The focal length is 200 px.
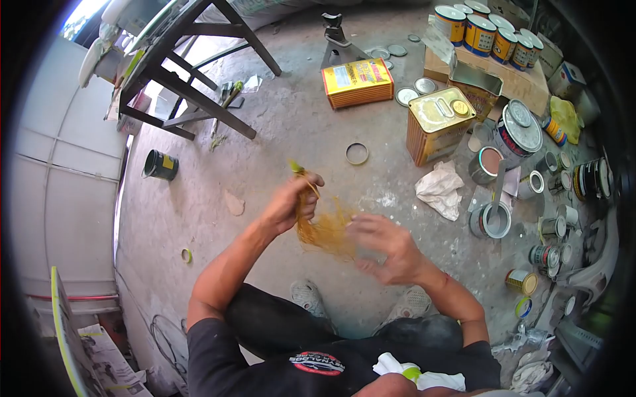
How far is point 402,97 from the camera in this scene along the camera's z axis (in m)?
0.69

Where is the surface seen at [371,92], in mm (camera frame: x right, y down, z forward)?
(181, -409, 657)

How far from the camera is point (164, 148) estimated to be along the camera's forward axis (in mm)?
1209

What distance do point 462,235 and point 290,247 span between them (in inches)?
24.18

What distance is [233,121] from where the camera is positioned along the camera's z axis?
2.330 ft

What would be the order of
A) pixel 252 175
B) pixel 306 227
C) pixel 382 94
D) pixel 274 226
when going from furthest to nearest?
1. pixel 252 175
2. pixel 382 94
3. pixel 306 227
4. pixel 274 226

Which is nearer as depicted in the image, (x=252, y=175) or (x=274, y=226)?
(x=274, y=226)

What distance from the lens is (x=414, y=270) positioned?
0.27 meters

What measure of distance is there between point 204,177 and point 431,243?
109.6 cm

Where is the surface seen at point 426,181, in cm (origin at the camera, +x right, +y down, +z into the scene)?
(32.2, -6.6, 56.9)

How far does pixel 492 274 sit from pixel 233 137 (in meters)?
1.26

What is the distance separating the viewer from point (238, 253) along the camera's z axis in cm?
32.3

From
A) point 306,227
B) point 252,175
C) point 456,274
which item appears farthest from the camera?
point 252,175

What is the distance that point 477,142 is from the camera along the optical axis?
557 millimetres

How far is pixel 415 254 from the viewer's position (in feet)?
0.92

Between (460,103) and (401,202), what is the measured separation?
0.37 metres

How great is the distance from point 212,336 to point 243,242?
171mm

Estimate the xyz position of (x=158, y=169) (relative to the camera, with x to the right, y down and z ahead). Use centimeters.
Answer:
(-102.9, -21.0, 94.8)

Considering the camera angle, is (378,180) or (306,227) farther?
(378,180)

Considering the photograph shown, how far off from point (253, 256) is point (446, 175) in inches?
22.51

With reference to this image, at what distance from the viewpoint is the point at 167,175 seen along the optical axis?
1026 mm

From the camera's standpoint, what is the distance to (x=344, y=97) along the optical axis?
0.68 meters

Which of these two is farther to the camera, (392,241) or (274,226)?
(274,226)
